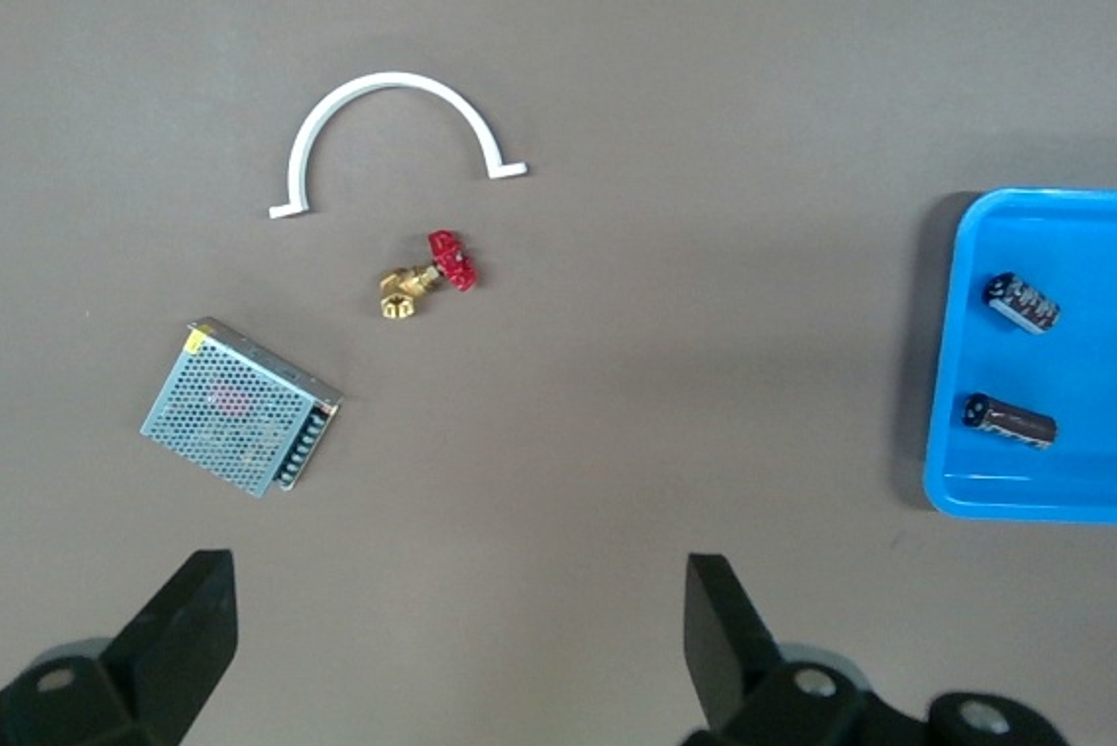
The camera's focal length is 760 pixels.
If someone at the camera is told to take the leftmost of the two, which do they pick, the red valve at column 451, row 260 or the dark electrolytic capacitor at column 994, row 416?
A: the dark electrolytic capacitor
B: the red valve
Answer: B
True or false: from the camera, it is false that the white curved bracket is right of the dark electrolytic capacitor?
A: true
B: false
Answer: A
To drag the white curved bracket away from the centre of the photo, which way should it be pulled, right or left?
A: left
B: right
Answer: A
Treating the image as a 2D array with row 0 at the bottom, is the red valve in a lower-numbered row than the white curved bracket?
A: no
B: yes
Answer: B
